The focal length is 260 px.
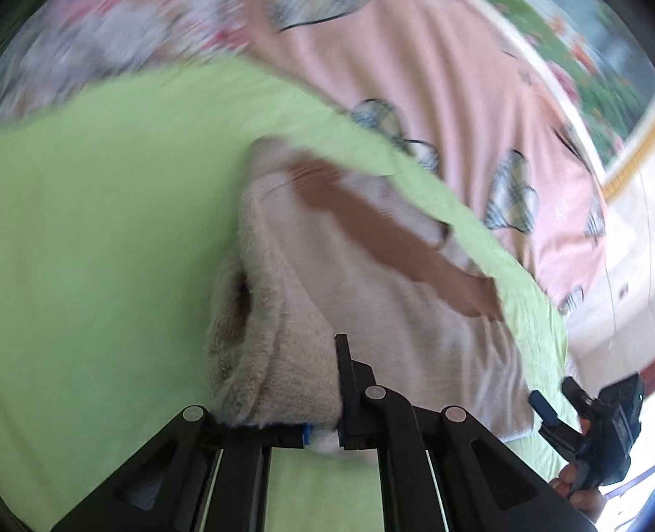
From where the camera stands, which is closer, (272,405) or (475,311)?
(272,405)

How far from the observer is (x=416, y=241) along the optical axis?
1.083ft

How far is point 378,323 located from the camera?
204mm

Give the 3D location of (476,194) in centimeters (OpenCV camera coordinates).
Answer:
(34.2, -16.7, 51.6)

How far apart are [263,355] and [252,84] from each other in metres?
0.410

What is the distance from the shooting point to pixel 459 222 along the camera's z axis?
0.488 metres

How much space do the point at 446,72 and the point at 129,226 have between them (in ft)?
1.644

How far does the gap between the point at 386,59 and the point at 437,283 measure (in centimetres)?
40.3

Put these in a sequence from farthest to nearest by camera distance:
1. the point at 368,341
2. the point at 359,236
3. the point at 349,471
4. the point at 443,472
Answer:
1. the point at 359,236
2. the point at 368,341
3. the point at 349,471
4. the point at 443,472

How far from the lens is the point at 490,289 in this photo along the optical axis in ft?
1.323

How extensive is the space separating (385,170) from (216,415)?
419 millimetres

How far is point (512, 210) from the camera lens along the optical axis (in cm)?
53.0

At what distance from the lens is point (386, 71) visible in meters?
0.369

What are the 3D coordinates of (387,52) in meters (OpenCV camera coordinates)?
(0.108, -0.390, 0.348)

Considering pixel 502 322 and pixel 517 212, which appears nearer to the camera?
pixel 502 322

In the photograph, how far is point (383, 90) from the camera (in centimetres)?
39.4

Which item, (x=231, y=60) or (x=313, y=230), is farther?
(x=231, y=60)

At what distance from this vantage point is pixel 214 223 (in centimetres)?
18.6

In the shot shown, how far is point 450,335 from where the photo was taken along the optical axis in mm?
237

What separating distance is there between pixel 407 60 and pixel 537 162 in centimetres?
39.2

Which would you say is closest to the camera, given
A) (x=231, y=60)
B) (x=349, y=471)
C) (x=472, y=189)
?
(x=349, y=471)

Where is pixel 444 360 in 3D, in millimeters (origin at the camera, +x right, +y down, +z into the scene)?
(110, 88, 215)

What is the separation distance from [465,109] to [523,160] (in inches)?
8.14
